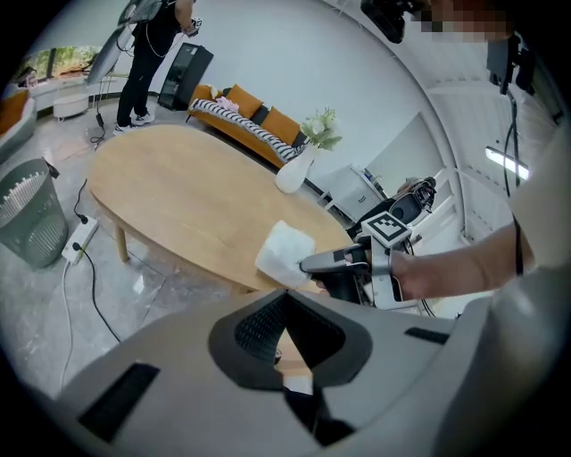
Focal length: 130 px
Which object lies further away from the lens, the point at (173, 273) or the point at (406, 265)? Use a full sentence.
=> Of the two, the point at (173, 273) and the point at (406, 265), the farther is the point at (173, 273).
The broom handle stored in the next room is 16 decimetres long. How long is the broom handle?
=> 16 decimetres
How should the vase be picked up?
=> Grip it gently around its body and keep it upright so that the flowers and any water don't spill.
What distance is there between the point at (174, 175) and the point seen at (284, 252)? Use a full sentence.
=> In the real scene, the point at (174, 175) and the point seen at (284, 252) are separated by 300 mm, point to point.
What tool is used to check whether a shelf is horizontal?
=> A spirit level
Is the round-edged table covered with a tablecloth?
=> No, the tabletop is bare.
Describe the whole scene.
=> A light wooden table with rounded edges stands in a bright room, with a vase of flowers and a white cloth or tissue-like item on it. A person's arm with a gripper device reaches toward the white item, and another person stands in the background. There is also a sofa with orange cushions, a bin on the floor and a power strip with cables.
Compare the point seen at (284, 252) with the point at (234, 109): which one is closer to the camera? Use a full sentence.
=> Comparing the point seen at (284, 252) and the point at (234, 109), the smaller distance from the camera belongs to the point seen at (284, 252).
